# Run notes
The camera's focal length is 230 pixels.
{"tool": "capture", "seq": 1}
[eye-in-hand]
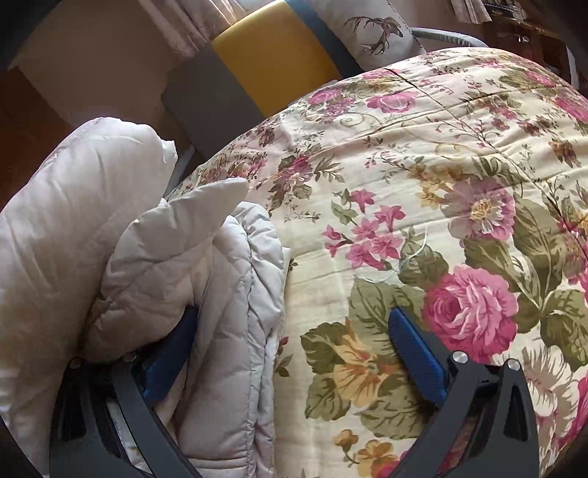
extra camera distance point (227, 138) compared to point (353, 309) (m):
0.81
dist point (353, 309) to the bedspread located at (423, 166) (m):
0.12
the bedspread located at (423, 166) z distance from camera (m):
0.15
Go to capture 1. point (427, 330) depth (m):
0.09
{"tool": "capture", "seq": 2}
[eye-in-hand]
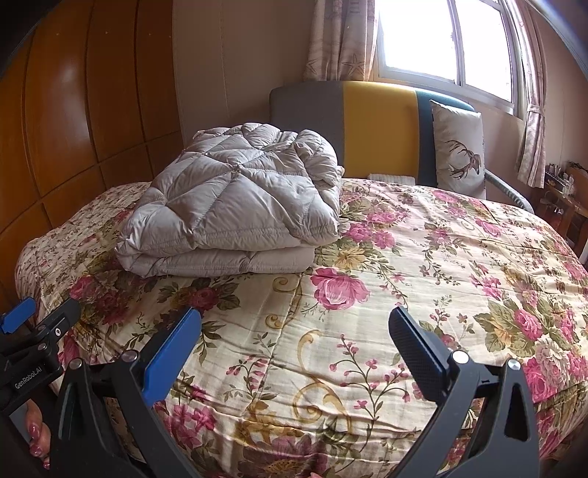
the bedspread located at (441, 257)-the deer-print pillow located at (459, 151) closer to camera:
bedspread
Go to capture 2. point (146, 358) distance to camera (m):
0.06
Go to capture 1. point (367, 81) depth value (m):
0.25
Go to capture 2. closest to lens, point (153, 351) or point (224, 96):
point (153, 351)
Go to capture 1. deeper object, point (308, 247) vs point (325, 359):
point (308, 247)
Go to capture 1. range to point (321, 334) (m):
0.12
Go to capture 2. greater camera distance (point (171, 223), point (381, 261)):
point (381, 261)
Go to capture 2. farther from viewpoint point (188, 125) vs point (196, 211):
point (188, 125)
